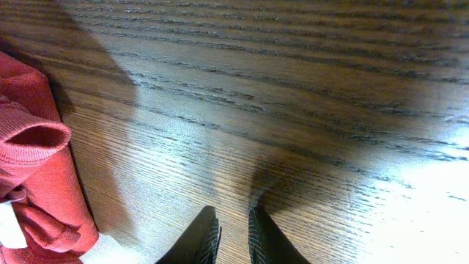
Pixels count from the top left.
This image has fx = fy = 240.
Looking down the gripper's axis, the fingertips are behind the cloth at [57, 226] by 43 millimetres.
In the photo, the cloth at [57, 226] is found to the left of the gripper.
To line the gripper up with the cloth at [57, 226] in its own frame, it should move 116 millimetres to the left and 51 millimetres down.
